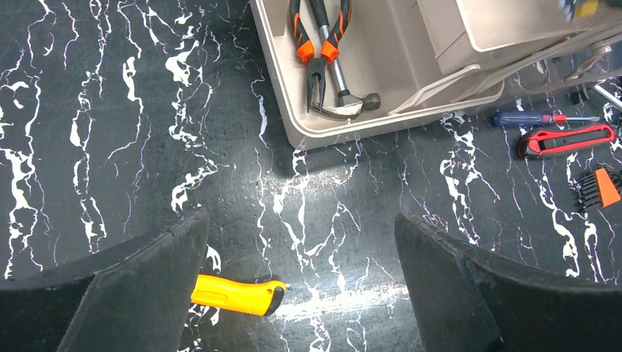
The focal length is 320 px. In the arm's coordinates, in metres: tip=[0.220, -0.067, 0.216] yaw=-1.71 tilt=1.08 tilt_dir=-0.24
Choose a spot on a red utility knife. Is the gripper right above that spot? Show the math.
Red utility knife: at (543, 144)
Going straight down, the gripper lands at: (268, 230)
Gap right in the picture ~ 0.355 m
Gap up in the picture ~ 0.112 m
Picture right, in the arm's axes = (cos(yaw), sin(yaw)) = (cos(-1.71), sin(-1.71)) = (-0.139, -0.990)
Picture up, in the arm's axes = (-sin(yaw), cos(yaw)) = (0.990, -0.139)
Move = gap right * picture right + gap up * picture up = 0.355 * (-0.139, -0.990) + 0.112 * (0.990, -0.139) = (0.062, -0.367) m
New position = tip + move = (0.220, -0.067) + (0.062, -0.367) = (0.282, -0.434) m
Length of the move = sqrt(0.062**2 + (-0.367)**2) = 0.372 m
Lined up (within 0.02 m)? 0.372 >= 0.02, so no
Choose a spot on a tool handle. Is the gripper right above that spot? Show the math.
Tool handle: at (251, 298)
Going straight down, the gripper lands at: (268, 230)
Gap right in the picture ~ -0.016 m
Gap up in the picture ~ -0.068 m
Picture right, in the arm's axes = (cos(yaw), sin(yaw)) = (cos(-1.71), sin(-1.71)) = (-0.139, -0.990)
Picture up, in the arm's axes = (-sin(yaw), cos(yaw)) = (0.990, -0.139)
Move = gap right * picture right + gap up * picture up = -0.016 * (-0.139, -0.990) + (-0.068) * (0.990, -0.139) = (-0.065, 0.025) m
New position = tip + move = (0.220, -0.067) + (-0.065, 0.025) = (0.155, -0.042) m
Length of the move = sqrt((-0.065)**2 + 0.025**2) = 0.070 m
Lined up (within 0.02 m)? 0.070 >= 0.02, so no
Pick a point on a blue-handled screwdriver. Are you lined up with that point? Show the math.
Blue-handled screwdriver: at (515, 117)
Going straight down, the gripper lands at: (268, 230)
Gap right in the picture ~ 0.320 m
Gap up in the picture ~ 0.149 m
Picture right, in the arm's axes = (cos(yaw), sin(yaw)) = (cos(-1.71), sin(-1.71)) = (-0.139, -0.990)
Picture up, in the arm's axes = (-sin(yaw), cos(yaw)) = (0.990, -0.139)
Move = gap right * picture right + gap up * picture up = 0.320 * (-0.139, -0.990) + 0.149 * (0.990, -0.139) = (0.103, -0.338) m
New position = tip + move = (0.220, -0.067) + (0.103, -0.338) = (0.323, -0.405) m
Length of the move = sqrt(0.103**2 + (-0.338)**2) = 0.353 m
Lined up (within 0.02 m)? 0.353 >= 0.02, so no
